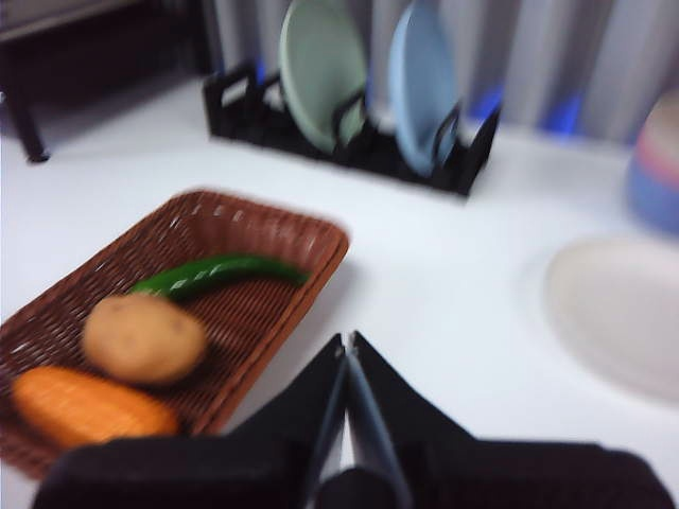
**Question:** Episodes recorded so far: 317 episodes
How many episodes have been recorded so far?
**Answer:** So far, 317 episodes have been recorded.

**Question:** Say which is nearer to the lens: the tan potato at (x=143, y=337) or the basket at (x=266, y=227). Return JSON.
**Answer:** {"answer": "tan potato"}

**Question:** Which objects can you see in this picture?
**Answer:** There is a brown basket with a long green vegetable, a potato and an orange carrot-like item, plus a black rack with two plates, a pale round dish, part of a multicoloured container and a dark gripper.

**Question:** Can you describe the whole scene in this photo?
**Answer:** A dark gripper reaches in over a white tabletop, with a brown woven basket of what look like vegetables to the left. Behind it, a black rack holds a green plate and a blue plate upright. A pale round dish and part of a multicoloured container are blurry at the right side.

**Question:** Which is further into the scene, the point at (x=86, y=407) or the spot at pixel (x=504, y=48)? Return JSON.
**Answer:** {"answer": "spot at pixel (x=504, y=48)"}

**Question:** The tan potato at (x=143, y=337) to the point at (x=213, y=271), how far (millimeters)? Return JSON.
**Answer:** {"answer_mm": 110}

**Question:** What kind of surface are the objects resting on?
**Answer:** A white tabletop

